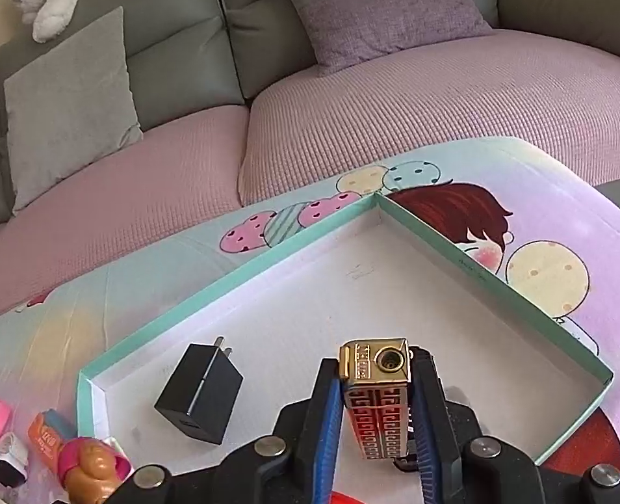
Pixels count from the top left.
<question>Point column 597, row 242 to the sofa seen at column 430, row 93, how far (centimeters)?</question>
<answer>That's roughly 37.1 centimeters.</answer>
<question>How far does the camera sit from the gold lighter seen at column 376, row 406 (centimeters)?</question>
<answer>The gold lighter seen at column 376, row 406 sits about 11.4 centimeters away.</answer>
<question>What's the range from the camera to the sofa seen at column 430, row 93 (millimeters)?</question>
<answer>532 millimeters from the camera.</answer>
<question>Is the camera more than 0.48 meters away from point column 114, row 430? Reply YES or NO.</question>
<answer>NO</answer>
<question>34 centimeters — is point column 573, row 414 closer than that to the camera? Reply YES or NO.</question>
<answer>YES</answer>
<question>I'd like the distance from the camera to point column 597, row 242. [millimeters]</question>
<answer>Approximately 239 millimeters.</answer>
